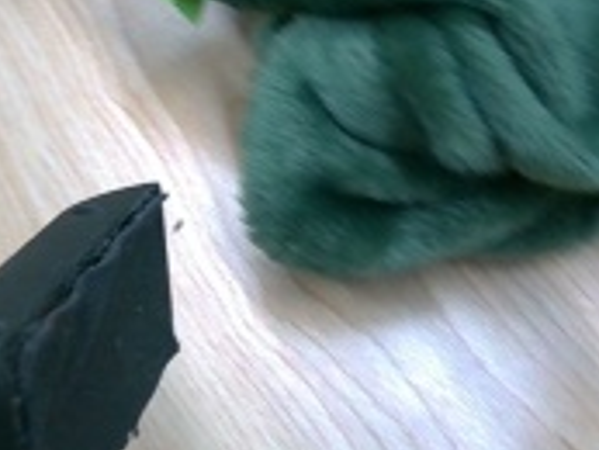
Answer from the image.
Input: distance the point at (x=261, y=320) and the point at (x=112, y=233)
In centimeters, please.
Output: 6.0 cm
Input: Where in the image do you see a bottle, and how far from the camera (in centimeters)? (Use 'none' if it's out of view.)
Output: none
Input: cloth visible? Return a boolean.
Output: true
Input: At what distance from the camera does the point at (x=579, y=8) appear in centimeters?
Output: The depth is 10.8 cm.
